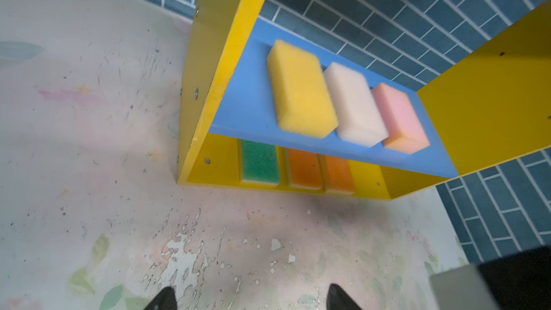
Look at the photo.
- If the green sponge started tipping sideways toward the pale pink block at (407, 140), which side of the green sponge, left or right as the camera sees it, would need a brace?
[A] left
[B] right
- [B]
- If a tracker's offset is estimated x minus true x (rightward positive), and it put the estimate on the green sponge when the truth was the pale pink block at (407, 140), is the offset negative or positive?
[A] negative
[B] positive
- [A]
